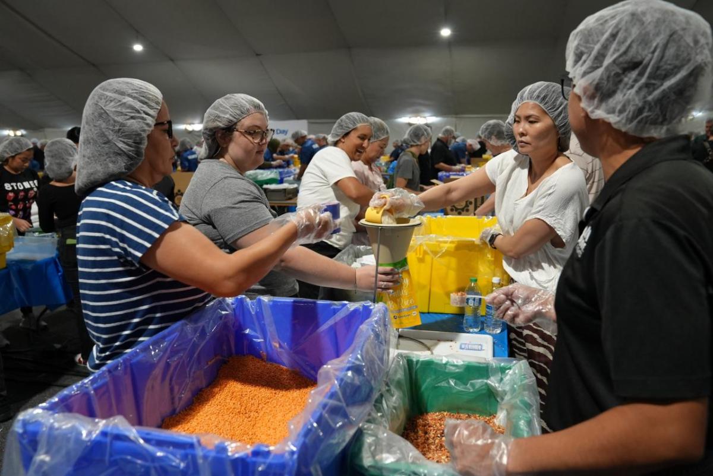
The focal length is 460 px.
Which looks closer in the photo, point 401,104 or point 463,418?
point 463,418

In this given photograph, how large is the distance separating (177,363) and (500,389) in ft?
2.86

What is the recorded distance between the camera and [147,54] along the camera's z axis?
43.6 feet

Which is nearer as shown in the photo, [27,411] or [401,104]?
[27,411]

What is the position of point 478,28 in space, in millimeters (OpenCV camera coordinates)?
(2862, -4947, 10836)

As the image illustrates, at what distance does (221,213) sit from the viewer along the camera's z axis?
1.72 m

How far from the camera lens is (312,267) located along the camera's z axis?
1.74m

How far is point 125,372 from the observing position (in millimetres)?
1072

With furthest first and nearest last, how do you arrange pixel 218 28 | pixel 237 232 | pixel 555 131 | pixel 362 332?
pixel 218 28 > pixel 555 131 > pixel 237 232 > pixel 362 332

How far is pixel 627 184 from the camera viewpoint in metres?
0.79

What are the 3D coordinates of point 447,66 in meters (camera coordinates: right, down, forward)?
(2.52, -4.78, 12.78)

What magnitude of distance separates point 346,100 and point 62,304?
40.6ft

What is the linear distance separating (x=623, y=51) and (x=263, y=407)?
44.8 inches

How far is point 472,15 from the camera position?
10336mm

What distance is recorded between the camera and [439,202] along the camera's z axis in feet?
8.18

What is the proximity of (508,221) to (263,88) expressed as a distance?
1393 centimetres

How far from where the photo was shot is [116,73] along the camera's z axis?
14312mm

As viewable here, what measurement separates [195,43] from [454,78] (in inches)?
290

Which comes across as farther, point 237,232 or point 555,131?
point 555,131

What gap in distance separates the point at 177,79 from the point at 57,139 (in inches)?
469

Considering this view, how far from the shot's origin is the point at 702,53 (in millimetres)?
815

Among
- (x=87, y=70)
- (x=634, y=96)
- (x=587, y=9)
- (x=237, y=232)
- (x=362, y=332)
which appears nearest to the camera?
(x=634, y=96)

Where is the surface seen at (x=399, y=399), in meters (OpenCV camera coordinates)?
(0.12, 0.43, 1.23)
